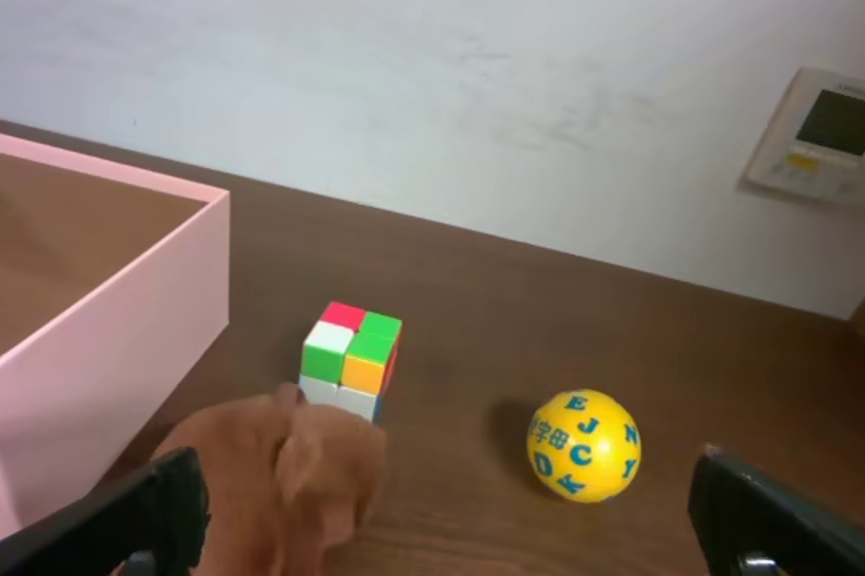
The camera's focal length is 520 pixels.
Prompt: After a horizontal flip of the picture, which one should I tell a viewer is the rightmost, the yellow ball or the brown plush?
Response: The brown plush

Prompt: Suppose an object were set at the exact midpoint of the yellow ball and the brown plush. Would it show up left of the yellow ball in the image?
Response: Yes

